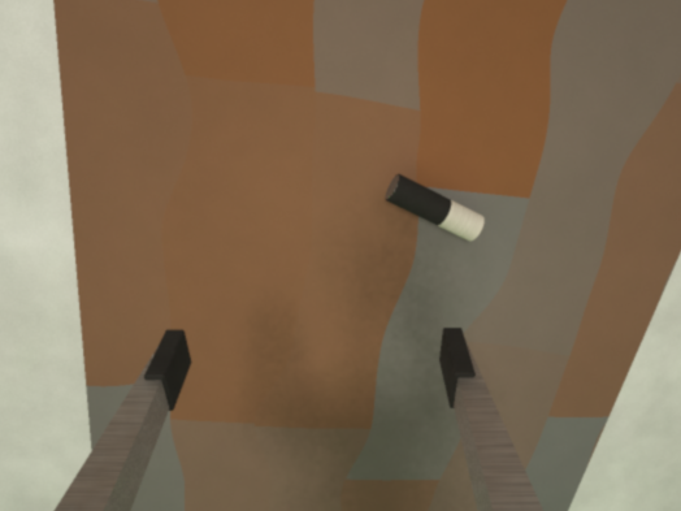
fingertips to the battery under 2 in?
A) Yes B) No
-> B)
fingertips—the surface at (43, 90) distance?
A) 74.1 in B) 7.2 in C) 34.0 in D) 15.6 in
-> B)
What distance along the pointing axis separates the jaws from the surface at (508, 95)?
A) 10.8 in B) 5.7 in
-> B)
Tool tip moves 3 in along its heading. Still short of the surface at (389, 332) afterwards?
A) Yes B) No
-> A)
